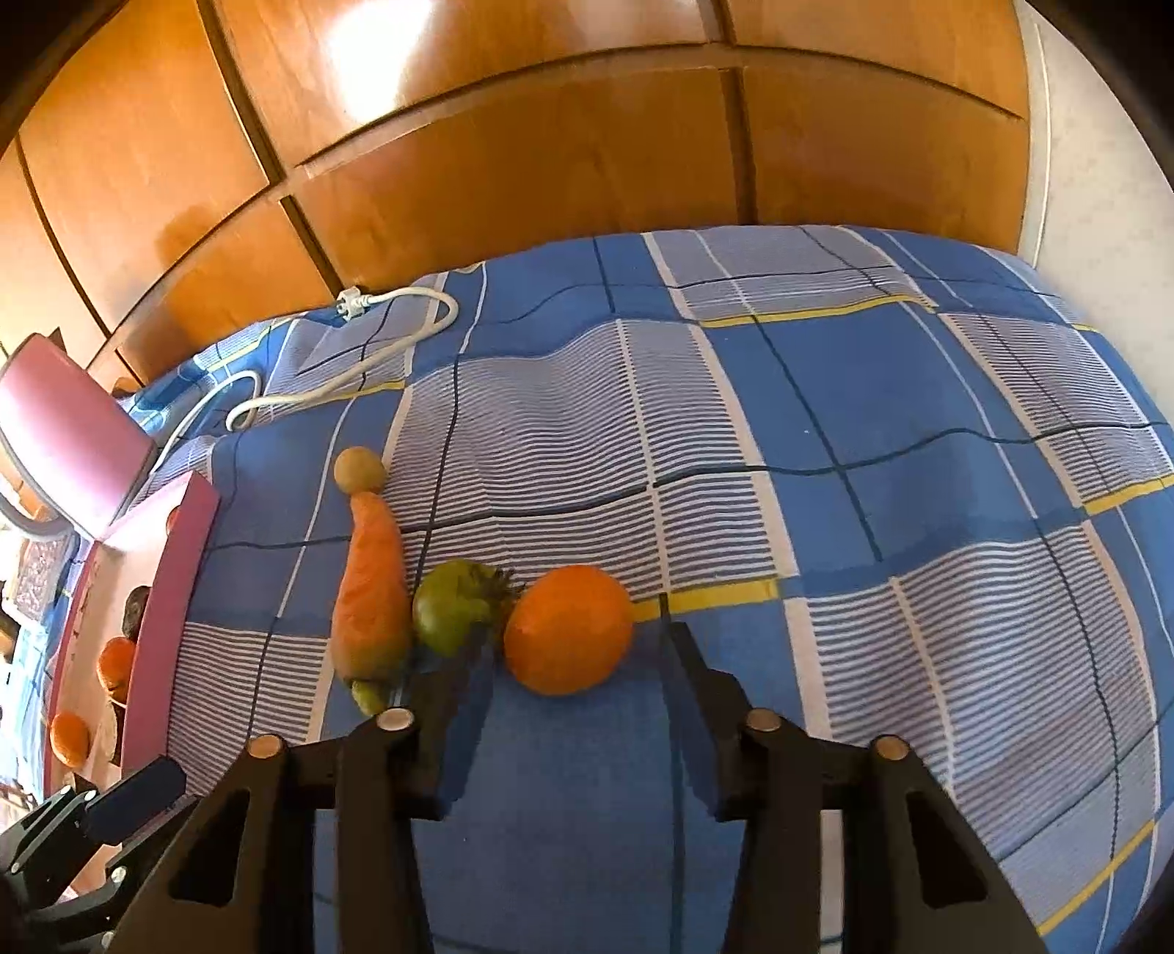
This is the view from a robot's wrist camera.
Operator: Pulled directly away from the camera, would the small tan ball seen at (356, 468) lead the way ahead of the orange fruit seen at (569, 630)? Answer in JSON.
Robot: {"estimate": "yes"}
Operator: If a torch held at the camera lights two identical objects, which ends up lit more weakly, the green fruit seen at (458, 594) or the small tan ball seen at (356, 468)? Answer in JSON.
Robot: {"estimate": "the small tan ball"}
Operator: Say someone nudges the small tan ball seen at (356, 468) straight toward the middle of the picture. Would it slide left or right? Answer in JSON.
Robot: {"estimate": "right"}
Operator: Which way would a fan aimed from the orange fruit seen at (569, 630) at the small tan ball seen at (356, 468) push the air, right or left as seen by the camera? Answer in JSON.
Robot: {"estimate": "left"}
